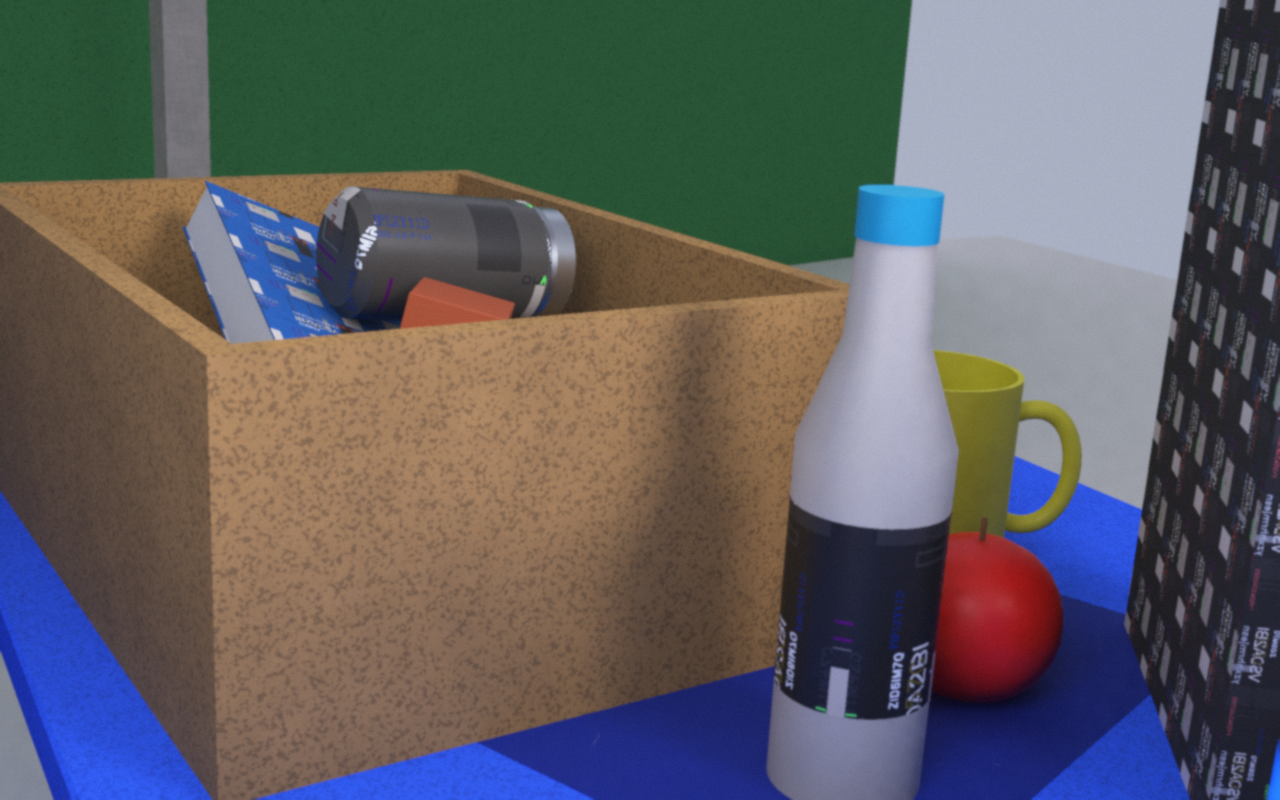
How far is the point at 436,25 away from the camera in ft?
14.794

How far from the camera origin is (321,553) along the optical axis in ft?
1.788

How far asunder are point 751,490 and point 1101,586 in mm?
255

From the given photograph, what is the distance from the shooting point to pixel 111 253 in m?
0.859

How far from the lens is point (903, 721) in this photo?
56.2cm

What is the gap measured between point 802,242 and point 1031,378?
1692 mm

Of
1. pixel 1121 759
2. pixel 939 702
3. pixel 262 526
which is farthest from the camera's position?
pixel 939 702

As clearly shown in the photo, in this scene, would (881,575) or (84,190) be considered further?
(84,190)

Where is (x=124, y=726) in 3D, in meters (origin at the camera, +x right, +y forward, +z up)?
(-0.206, 0.603, -0.130)

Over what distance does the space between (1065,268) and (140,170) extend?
370.8 centimetres

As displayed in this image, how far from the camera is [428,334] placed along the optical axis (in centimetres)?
54.7

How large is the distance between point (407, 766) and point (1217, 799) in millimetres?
306

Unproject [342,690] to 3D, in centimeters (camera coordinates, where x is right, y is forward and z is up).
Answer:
(-11.1, 56.5, -10.9)

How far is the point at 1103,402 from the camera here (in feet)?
13.544

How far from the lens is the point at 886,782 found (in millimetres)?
566

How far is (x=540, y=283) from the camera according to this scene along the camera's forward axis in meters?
0.773

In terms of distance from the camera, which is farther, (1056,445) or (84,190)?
(1056,445)

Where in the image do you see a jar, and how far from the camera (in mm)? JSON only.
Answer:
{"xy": [443, 248], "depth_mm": 738}
